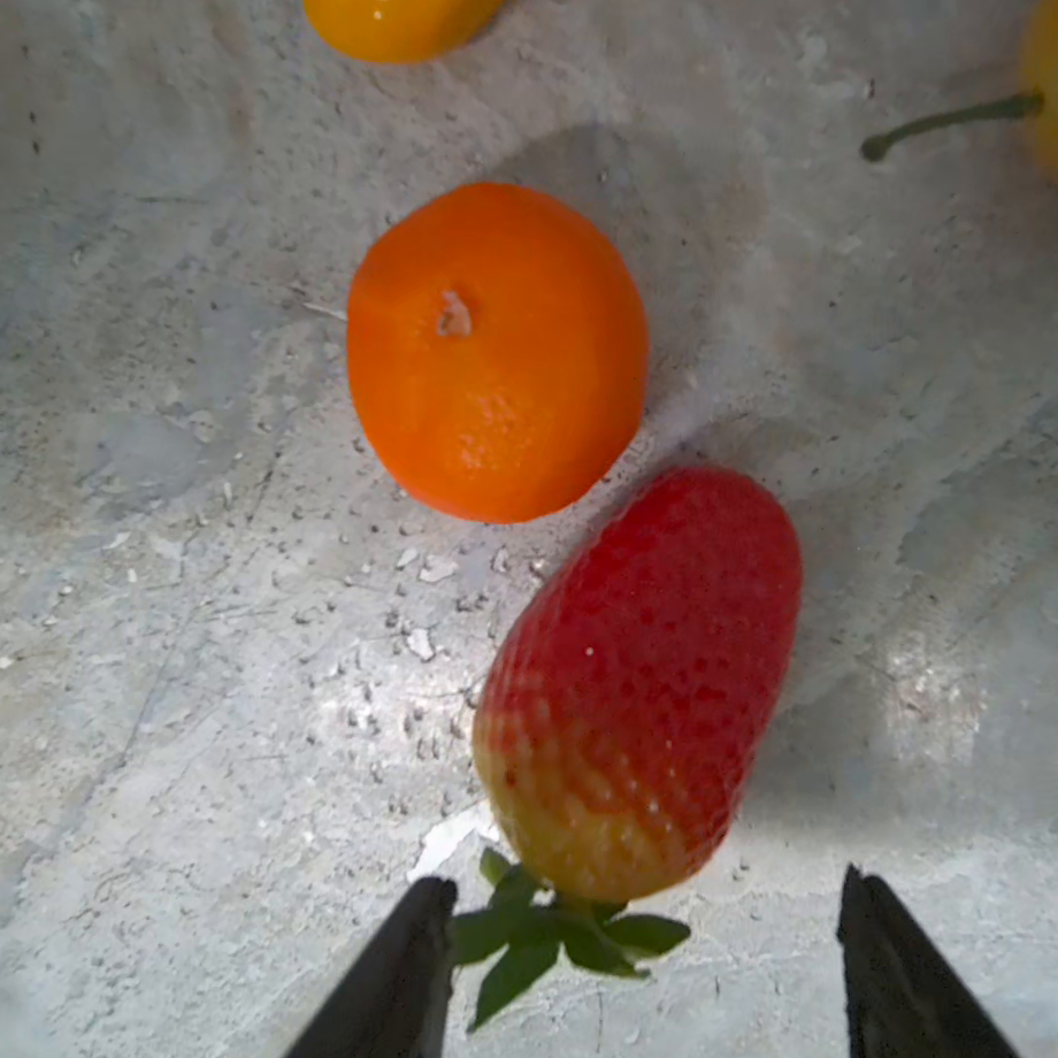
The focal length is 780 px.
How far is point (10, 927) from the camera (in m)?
0.155
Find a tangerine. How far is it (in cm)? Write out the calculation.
Pixel: (500, 327)
Edge pixels: (347, 353), (648, 353)
Size in pixels = 648 - 347 = 301 px
True size ≈ 4.1 cm
Distance from the camera = focal length * true size / size in pixels = 780 * 4.1 / 301 = 10.6 cm
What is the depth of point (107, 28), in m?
0.127
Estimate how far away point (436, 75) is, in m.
0.123
